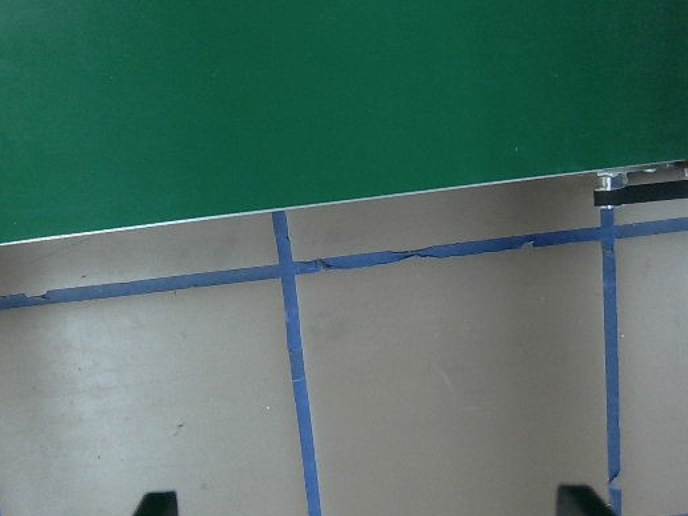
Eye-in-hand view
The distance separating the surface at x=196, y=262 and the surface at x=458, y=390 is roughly 21.8cm.
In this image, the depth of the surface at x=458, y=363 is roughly 46.9cm.
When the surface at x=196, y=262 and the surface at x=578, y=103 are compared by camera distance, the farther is the surface at x=196, y=262.
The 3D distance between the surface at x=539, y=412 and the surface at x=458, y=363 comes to 7.6cm.
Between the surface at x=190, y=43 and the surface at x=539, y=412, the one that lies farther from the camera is the surface at x=539, y=412.
